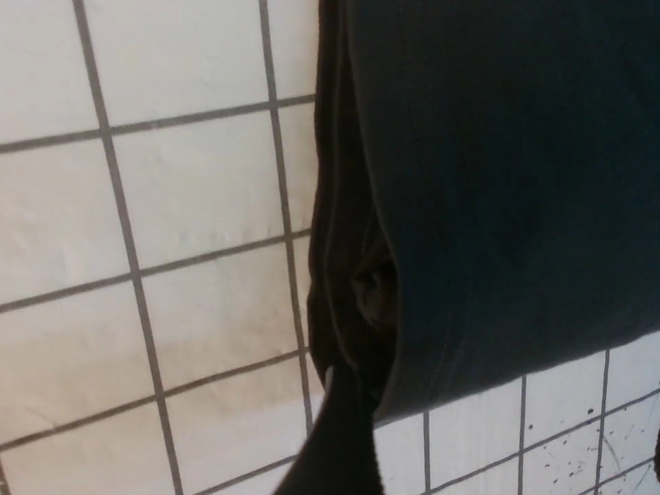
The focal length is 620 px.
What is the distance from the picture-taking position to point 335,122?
0.178 m

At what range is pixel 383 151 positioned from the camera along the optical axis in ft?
0.581

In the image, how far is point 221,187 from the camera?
167mm

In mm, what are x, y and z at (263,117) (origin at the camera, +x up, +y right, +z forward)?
(35, -18, 167)

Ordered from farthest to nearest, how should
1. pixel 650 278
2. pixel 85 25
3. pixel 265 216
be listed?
pixel 650 278
pixel 265 216
pixel 85 25

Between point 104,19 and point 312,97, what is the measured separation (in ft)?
0.189

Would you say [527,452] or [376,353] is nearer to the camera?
[376,353]

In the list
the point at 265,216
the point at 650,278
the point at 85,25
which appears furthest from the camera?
the point at 650,278

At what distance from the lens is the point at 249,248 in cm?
17.7

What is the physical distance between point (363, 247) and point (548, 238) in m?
0.060

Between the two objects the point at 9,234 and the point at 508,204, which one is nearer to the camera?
the point at 9,234

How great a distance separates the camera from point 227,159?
0.544ft

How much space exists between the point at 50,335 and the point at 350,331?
0.283ft

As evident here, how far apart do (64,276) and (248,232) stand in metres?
0.050

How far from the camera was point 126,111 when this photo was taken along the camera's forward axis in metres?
0.150

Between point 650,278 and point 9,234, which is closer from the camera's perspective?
point 9,234

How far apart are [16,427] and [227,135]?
3.80 inches

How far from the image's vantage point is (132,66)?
0.485 feet

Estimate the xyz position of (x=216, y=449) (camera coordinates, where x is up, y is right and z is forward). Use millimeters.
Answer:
(-64, -36, 194)

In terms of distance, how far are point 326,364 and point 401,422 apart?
0.158 ft

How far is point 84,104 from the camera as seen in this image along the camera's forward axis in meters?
0.145

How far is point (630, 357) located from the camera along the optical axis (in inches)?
10.99

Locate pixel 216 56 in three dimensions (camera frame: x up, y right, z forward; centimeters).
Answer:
(4.8, -2.9, 15.7)
